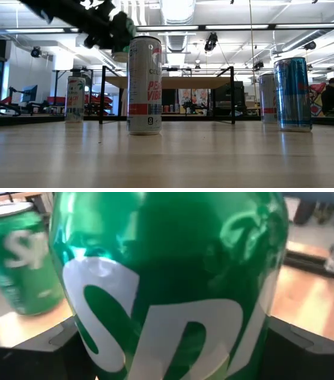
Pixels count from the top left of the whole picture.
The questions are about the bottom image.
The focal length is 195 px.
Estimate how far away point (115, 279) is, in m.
0.050
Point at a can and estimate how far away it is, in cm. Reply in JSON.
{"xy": [174, 272], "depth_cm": 4.8}
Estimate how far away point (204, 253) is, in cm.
4.7
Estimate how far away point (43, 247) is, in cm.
20.9
